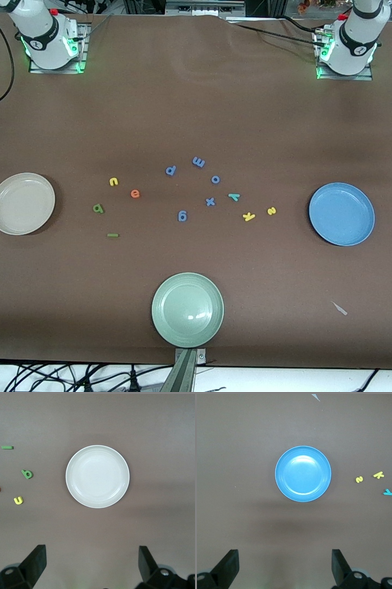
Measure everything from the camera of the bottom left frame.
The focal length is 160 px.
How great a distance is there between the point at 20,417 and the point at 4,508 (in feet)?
0.978

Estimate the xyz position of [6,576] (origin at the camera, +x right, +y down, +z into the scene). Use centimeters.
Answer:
(-5.8, 5.5, 10.3)

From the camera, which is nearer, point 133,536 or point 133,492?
point 133,492

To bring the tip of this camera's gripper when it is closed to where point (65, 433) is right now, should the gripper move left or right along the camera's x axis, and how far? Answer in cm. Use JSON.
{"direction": "left", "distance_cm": 9.4}

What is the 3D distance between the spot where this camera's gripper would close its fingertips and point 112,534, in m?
0.412

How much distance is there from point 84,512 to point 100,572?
0.252 metres

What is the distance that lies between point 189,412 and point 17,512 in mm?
637

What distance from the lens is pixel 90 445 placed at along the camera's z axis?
0.489m

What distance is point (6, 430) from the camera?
483 millimetres

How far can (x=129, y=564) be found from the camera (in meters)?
0.590

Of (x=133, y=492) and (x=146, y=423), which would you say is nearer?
(x=146, y=423)

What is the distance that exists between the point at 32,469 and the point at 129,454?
0.312 m

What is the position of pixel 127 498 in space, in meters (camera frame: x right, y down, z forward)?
(0.101, 0.023, 0.526)

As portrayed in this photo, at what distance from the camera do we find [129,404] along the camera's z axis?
0.455 m

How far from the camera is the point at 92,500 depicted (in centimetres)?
52.1

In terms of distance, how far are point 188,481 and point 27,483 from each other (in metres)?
0.532

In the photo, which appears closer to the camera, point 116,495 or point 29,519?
point 116,495

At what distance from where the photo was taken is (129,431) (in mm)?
474

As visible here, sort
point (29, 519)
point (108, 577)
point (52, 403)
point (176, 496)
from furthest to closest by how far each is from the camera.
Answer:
1. point (108, 577)
2. point (29, 519)
3. point (176, 496)
4. point (52, 403)

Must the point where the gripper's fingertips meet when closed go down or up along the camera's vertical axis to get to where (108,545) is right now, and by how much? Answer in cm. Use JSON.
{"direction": "down", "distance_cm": 13.5}

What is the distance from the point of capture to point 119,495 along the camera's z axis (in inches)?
19.95

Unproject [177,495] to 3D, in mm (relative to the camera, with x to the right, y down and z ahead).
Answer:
(270, 13, 518)

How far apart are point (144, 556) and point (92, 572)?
55.0 cm

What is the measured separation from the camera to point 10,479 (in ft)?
1.710

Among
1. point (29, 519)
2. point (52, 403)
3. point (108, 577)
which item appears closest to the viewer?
point (52, 403)

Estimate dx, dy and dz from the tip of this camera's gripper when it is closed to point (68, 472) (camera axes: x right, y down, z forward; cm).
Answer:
(-8.7, -11.9, 32.7)

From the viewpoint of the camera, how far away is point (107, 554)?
582 millimetres
